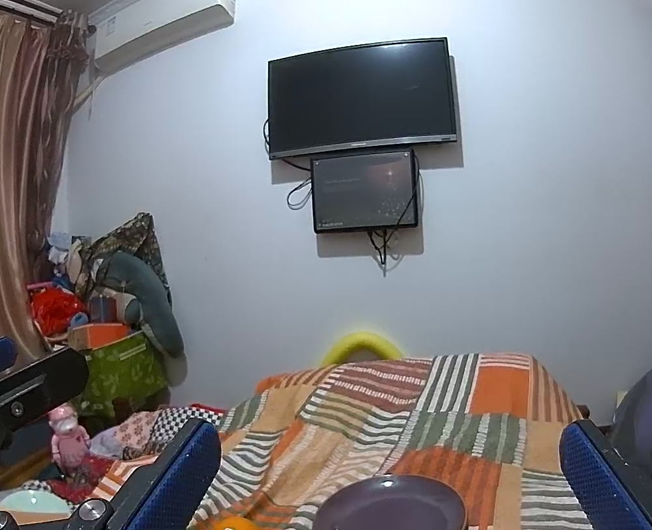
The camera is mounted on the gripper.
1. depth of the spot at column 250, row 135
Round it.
1.6 metres
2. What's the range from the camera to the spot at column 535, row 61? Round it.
1.3 metres
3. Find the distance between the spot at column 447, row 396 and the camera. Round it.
0.7 metres
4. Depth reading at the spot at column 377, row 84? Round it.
1.4 metres
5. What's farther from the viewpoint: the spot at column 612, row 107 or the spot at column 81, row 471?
the spot at column 612, row 107
